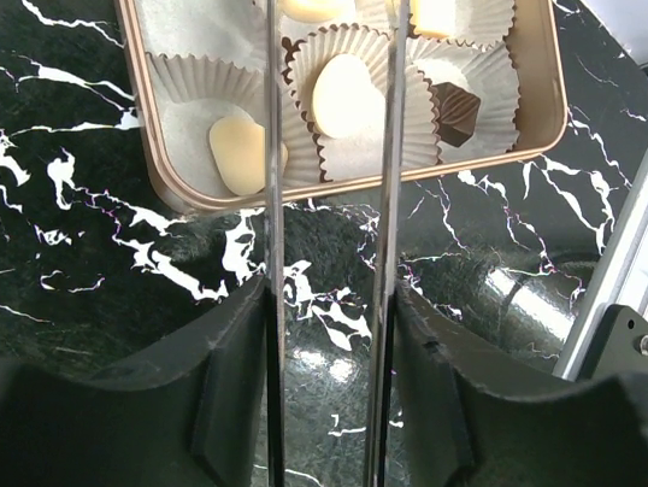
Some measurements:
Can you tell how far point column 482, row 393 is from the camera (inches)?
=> Around 2.4 in.
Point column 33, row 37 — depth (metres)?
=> About 0.187 m from the camera.
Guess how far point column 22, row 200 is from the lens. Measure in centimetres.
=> That's 18.7 cm.
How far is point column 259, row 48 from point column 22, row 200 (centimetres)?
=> Straight line: 11.8 cm.
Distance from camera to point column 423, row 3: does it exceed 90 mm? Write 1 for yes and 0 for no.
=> 1
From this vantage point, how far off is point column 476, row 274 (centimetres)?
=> Approximately 26.9 cm.
